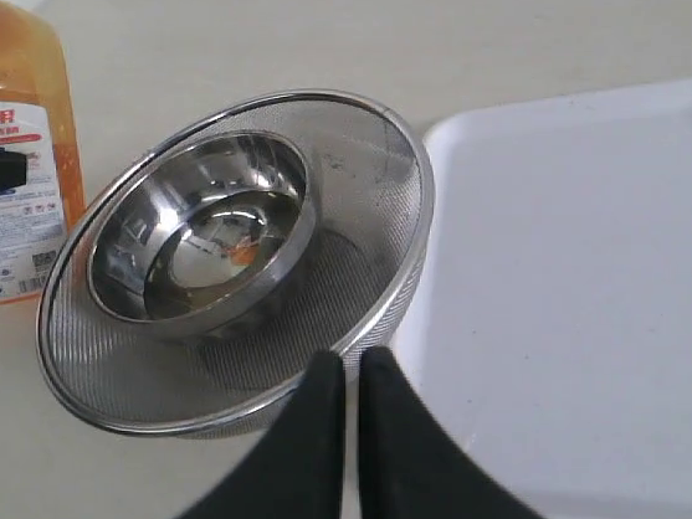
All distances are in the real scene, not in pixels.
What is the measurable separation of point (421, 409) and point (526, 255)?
267mm

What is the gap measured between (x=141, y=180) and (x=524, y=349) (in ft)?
0.794

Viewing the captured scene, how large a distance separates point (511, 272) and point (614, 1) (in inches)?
10.26

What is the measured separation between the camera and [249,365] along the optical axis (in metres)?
0.309

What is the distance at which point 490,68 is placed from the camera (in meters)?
0.457

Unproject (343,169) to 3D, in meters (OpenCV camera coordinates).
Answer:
(-0.001, -0.053, 0.357)

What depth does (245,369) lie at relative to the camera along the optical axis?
308mm

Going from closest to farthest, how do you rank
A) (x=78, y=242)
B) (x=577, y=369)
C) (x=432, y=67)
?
(x=577, y=369) → (x=78, y=242) → (x=432, y=67)

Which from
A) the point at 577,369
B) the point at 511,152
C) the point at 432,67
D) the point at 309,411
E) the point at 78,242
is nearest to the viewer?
the point at 309,411

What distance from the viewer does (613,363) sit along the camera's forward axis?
0.946 feet

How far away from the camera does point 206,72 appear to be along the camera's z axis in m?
0.602

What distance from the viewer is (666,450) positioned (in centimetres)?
25.8

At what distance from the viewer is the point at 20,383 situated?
41.8 cm

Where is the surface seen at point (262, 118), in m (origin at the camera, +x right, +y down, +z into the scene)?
(-0.052, -0.088, 0.378)

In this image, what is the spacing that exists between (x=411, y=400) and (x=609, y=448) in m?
0.207

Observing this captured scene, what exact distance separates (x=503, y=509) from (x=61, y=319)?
1.000ft

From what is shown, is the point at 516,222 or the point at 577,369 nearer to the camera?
the point at 577,369

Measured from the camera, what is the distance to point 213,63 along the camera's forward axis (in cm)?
61.0

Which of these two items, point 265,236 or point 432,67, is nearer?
point 265,236

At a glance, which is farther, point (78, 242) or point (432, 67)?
point (432, 67)

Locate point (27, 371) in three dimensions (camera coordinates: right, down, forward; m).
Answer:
(-0.214, 0.075, 0.422)

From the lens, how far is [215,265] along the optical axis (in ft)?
1.215

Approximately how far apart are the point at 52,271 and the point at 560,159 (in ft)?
1.000
